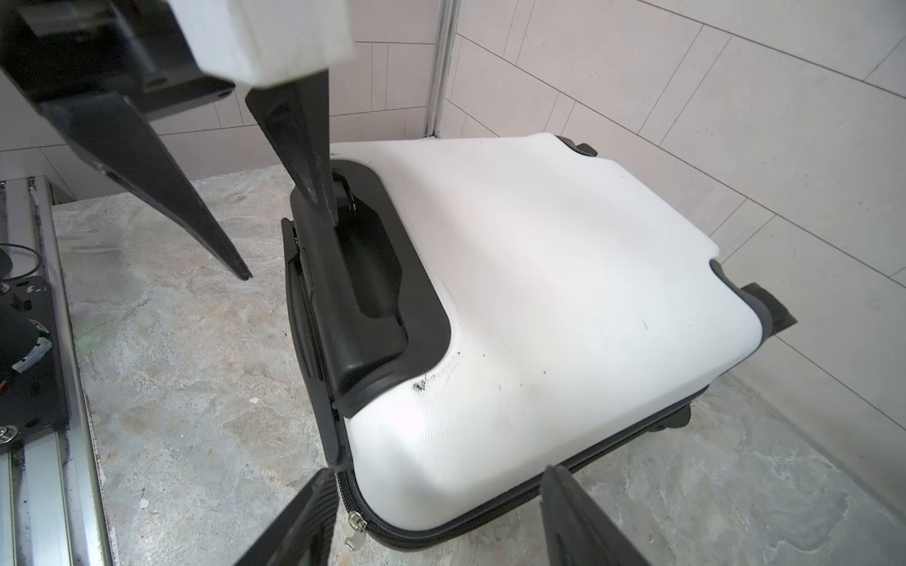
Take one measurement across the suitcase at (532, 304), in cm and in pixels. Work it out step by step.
Physical size: about 34.4 cm
Edge pixels: (300, 366), (717, 255)
Size in the image = sqrt((717 - 300)^2 + (366 - 255)^2) = 432 px
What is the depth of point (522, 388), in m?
0.168
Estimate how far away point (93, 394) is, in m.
0.323
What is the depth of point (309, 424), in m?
0.341
